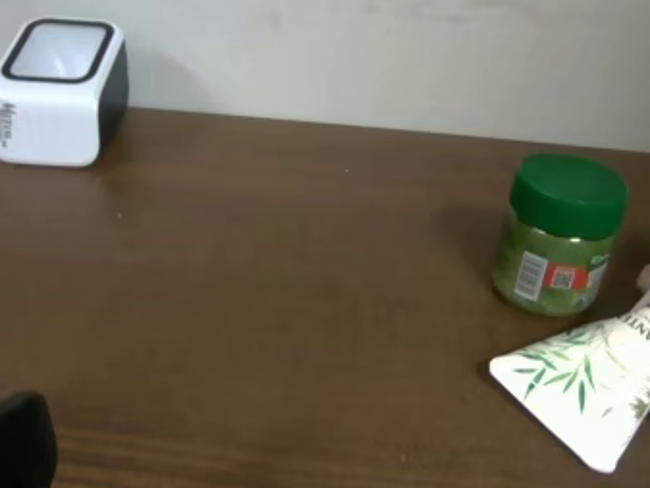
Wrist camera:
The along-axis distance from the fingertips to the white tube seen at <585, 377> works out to 6.9 inches.
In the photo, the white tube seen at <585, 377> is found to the right of the gripper.
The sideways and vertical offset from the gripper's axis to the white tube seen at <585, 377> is 4.3 inches right and 5.5 inches down.
